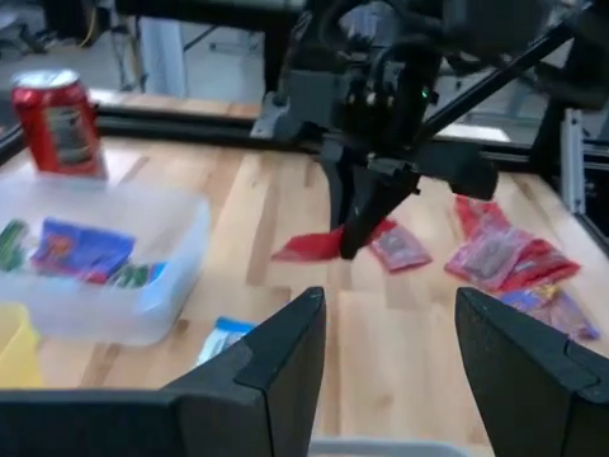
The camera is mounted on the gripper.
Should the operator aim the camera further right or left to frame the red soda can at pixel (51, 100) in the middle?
left
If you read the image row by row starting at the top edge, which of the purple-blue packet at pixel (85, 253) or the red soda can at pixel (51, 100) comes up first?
the red soda can
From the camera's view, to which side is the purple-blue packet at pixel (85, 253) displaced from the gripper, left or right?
left
